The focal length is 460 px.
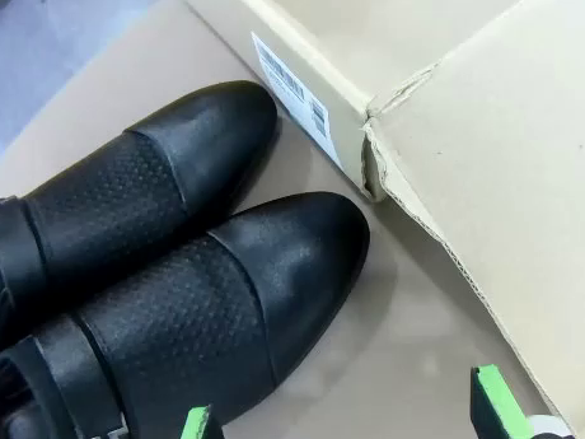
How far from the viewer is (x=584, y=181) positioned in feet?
0.519

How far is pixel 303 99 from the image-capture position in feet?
0.618

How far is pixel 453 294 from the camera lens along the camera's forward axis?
23.4cm

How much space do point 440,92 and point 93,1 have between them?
1.779 metres

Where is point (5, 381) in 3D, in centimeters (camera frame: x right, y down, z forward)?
(-14.3, 7.5, 18.6)

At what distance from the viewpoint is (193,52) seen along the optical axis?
11.70 inches

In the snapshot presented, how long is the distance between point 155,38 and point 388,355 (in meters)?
0.264

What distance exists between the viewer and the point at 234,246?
0.222m

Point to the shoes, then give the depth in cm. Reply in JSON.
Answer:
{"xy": [144, 306], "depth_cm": 20.4}

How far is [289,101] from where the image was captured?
0.726 feet

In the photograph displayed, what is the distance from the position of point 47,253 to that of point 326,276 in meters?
0.136

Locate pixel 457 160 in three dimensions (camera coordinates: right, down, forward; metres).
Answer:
(0.055, -0.020, 0.146)

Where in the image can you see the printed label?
(291, 88)

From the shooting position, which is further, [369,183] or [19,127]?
[19,127]

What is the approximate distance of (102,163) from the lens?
0.760 feet

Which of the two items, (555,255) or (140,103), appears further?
(140,103)

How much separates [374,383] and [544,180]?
0.139 m

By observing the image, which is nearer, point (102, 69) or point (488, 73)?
point (488, 73)

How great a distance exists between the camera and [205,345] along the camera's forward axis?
0.676 ft
